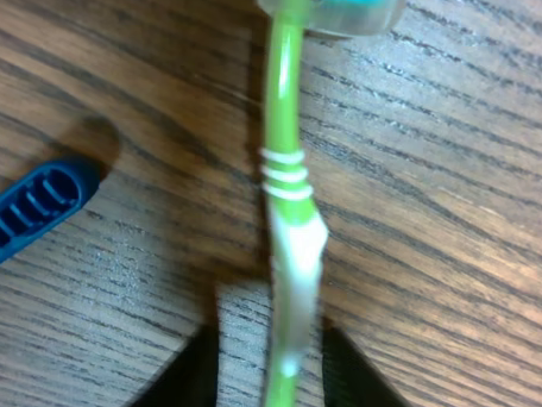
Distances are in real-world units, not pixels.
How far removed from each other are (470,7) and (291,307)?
0.242 feet

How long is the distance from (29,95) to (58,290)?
0.044 meters

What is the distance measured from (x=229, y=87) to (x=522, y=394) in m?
0.113

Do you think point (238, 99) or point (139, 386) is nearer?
point (238, 99)

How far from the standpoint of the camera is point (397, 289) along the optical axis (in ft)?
0.305

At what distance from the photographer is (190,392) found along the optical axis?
0.217 feet

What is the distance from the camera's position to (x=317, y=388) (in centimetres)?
10.2

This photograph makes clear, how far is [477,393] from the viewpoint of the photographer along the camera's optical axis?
10.5 centimetres

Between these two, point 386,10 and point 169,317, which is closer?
point 386,10

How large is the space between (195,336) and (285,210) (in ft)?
0.110

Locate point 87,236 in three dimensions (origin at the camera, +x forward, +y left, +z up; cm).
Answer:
(8.5, 4.1, -0.7)

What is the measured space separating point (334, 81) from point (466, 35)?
27 mm

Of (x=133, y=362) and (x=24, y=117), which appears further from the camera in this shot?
(x=133, y=362)

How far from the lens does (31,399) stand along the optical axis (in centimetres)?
9.9

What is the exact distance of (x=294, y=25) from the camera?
72mm

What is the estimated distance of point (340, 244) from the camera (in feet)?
0.290

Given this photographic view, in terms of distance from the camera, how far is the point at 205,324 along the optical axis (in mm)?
94

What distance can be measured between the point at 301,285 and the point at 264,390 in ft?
0.110

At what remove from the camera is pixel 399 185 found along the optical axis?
0.277 ft

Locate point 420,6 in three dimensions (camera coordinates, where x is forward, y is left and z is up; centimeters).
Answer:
(7.3, -2.8, 3.7)

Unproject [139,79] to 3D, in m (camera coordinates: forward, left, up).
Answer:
(0.075, 0.026, 0.024)
